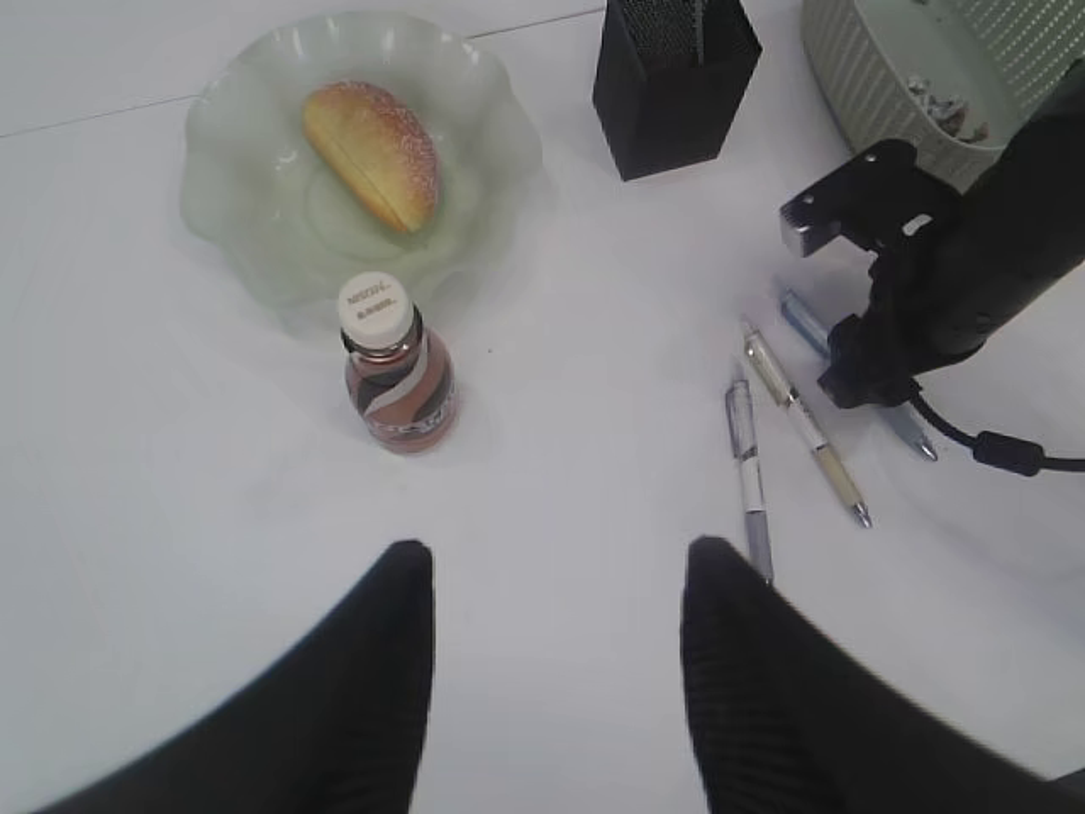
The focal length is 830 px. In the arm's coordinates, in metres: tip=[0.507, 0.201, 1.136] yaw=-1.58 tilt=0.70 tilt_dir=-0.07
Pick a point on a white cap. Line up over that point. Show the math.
White cap: pixel (375, 304)
Spot straight below the gripper: (515, 649)
Offset right in the image ~ -0.067 m
Offset up in the image ~ 0.139 m
Image right, in the arm's axes = (cos(yaw), sin(yaw)) = (cos(-1.58), sin(-1.58)) = (-0.009, -1.000)
Image up, in the arm's axes = (-sin(yaw), cos(yaw)) = (1.000, -0.009)
Move = offset right * image right + offset up * image up = -0.067 * (-0.009, -1.000) + 0.139 * (1.000, -0.009) = (0.140, 0.066) m
Goal = tip + move = (0.507, 0.201) + (0.140, 0.066) = (0.647, 0.267) m
Distance to move = sqrt(0.140**2 + 0.066**2) = 0.155 m
Lined up before the move (within 0.02 m)? 0.155 >= 0.02, so no
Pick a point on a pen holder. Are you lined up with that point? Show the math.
Pen holder: pixel (706, 68)
Spot straight below the gripper: (515, 649)
Offset right in the image ~ 0.101 m
Offset up in the image ~ 0.317 m
Image right, in the arm's axes = (cos(yaw), sin(yaw)) = (cos(-1.58), sin(-1.58)) = (-0.009, -1.000)
Image up, in the arm's axes = (-sin(yaw), cos(yaw)) = (1.000, -0.009)
Move = offset right * image right + offset up * image up = 0.101 * (-0.009, -1.000) + 0.317 * (1.000, -0.009) = (0.316, -0.104) m
Goal = tip + move = (0.507, 0.201) + (0.316, -0.104) = (0.823, 0.097) m
Distance to move = sqrt(0.316**2 + (-0.104)**2) = 0.333 m
Lined up (within 0.02 m)? 0.333 >= 0.02, so no
